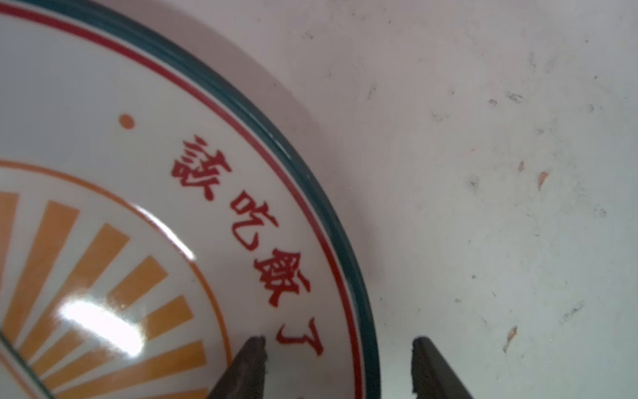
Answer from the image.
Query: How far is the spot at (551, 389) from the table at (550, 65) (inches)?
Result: 5.2
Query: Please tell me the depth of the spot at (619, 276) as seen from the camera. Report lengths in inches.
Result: 5.8
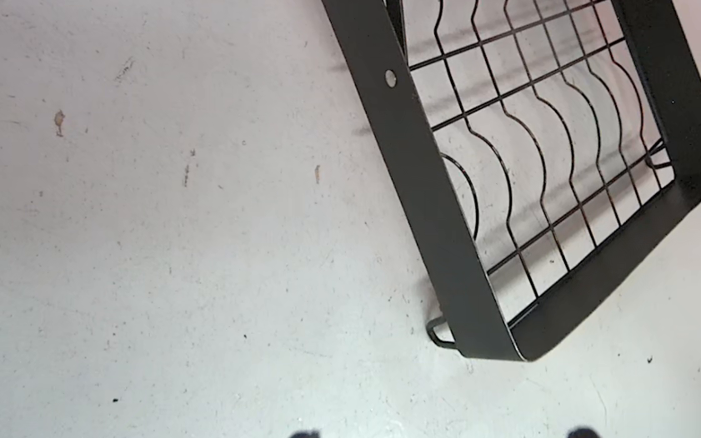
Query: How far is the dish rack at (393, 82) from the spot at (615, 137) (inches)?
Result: 9.8
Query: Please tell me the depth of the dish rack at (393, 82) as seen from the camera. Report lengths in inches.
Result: 11.0
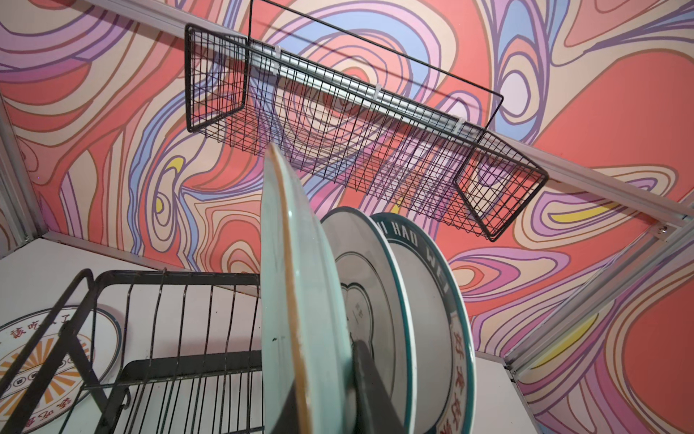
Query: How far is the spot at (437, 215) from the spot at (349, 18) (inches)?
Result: 14.0
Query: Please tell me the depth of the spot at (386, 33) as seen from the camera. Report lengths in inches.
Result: 14.2
